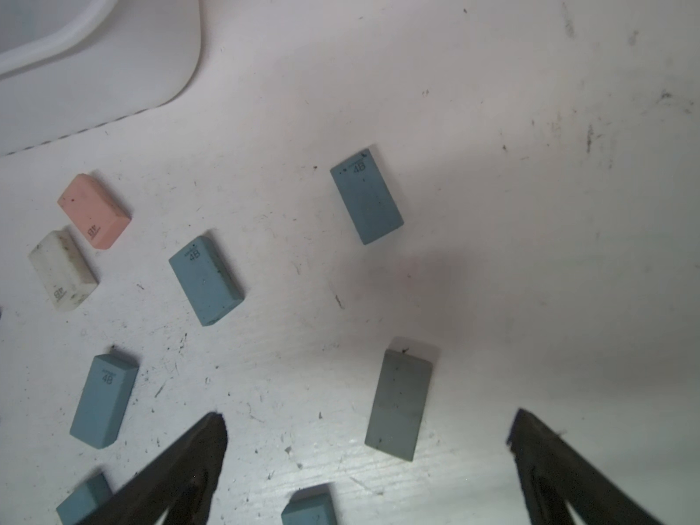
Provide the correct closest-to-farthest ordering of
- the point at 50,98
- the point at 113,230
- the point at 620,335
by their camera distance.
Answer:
1. the point at 620,335
2. the point at 50,98
3. the point at 113,230

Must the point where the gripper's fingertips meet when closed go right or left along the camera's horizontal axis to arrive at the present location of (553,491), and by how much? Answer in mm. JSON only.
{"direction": "right", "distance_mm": 47}

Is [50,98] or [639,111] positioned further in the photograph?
[50,98]

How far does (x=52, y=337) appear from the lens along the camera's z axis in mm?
208

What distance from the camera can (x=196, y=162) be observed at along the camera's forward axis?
0.646 ft

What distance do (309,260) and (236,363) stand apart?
0.07 meters

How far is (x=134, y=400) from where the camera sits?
0.622ft

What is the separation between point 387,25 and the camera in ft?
0.58

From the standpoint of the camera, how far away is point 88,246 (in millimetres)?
208

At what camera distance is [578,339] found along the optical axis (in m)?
0.14

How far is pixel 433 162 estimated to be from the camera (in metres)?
0.16

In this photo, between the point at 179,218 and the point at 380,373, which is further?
the point at 179,218

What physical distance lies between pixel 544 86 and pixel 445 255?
10.2 cm

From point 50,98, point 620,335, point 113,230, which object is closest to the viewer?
point 620,335

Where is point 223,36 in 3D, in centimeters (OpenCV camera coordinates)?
(-8.4, -14.2, 20.2)

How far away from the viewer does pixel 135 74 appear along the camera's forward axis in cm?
16.7

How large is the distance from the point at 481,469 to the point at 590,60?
0.681 feet

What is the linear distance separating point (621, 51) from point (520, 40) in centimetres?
5.1

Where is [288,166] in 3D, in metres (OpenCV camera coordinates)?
(-0.037, -0.055, 0.182)

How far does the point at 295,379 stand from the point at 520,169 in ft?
0.54

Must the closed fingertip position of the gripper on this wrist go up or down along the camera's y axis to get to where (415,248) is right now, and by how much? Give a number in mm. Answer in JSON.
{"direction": "up", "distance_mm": 57}

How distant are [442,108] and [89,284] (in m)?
0.24

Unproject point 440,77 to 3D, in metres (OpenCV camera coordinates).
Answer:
(0.053, -0.100, 0.167)

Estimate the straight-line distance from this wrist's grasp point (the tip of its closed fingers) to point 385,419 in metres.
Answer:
0.07

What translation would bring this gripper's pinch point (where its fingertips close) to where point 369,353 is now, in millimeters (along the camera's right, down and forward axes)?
(5, -3, 66)

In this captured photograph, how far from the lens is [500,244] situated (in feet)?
0.50
